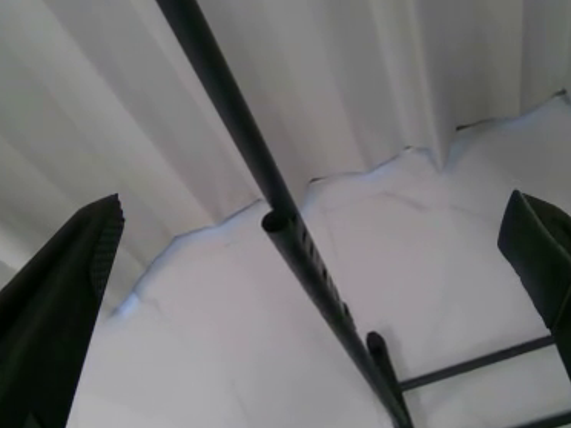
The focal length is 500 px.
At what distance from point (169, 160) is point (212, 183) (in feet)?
0.482

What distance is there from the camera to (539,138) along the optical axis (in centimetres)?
126.9

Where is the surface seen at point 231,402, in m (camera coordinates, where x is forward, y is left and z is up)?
(1.114, 0.123, -0.427)

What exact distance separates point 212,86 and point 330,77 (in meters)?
0.862

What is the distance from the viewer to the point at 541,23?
1155mm

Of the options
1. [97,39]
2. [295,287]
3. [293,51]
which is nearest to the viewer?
[97,39]

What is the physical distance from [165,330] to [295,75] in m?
0.707

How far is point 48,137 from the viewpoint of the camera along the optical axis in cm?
104.1

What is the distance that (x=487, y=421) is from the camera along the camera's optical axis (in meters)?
0.955

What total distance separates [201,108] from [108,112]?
0.198 m

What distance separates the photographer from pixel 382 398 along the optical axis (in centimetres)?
80.2

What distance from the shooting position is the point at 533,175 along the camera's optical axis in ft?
3.996

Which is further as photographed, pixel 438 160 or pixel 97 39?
pixel 438 160

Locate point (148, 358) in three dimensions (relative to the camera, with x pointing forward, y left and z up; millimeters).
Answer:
(1237, 345, -364)

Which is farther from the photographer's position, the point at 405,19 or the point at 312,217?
the point at 312,217

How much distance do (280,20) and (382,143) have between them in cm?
47.6

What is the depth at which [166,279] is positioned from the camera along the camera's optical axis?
135.9 cm

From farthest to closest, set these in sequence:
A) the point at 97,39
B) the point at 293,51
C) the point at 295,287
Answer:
1. the point at 295,287
2. the point at 293,51
3. the point at 97,39

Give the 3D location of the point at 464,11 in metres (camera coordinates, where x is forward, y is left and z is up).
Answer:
(1.080, -0.381, 0.433)

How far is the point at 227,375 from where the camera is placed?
1155 millimetres

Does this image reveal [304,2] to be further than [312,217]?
No

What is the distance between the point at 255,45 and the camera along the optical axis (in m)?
1.025

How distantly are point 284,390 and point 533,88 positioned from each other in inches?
38.63
